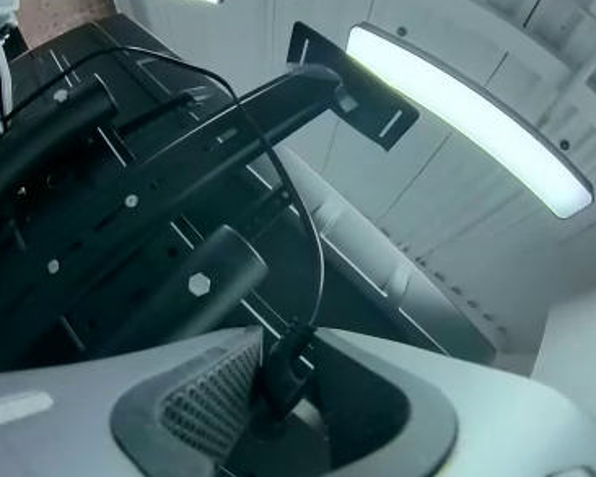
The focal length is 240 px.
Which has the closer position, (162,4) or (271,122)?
(271,122)

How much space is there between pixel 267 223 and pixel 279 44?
1805 mm

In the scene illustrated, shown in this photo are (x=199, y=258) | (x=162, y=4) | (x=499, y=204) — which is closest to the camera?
(x=199, y=258)

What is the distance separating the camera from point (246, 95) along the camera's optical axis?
0.808ft

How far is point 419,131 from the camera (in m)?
1.304

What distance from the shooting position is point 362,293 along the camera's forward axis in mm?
324

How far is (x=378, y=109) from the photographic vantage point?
346 millimetres

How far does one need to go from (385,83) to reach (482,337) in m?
0.483

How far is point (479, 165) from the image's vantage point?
3.908 ft

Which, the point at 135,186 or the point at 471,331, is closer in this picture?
the point at 135,186

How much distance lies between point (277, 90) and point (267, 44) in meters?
1.779

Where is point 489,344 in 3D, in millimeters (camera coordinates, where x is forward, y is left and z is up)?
(400, -373, -216)

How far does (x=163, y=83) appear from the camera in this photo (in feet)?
1.113

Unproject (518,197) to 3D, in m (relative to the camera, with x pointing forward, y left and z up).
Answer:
(1.139, -1.284, 0.205)

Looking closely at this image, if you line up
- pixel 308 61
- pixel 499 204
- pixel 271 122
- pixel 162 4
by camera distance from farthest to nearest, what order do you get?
pixel 162 4 → pixel 499 204 → pixel 308 61 → pixel 271 122

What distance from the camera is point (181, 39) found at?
2.015 metres

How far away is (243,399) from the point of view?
0.281 feet

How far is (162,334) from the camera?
13.3 centimetres

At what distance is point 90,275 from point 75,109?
0.484 ft

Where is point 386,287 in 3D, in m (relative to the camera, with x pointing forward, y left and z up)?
(0.344, -0.128, -0.072)

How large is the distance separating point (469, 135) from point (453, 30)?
1.806ft

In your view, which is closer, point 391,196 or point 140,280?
point 140,280

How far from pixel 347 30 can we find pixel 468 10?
0.660 meters
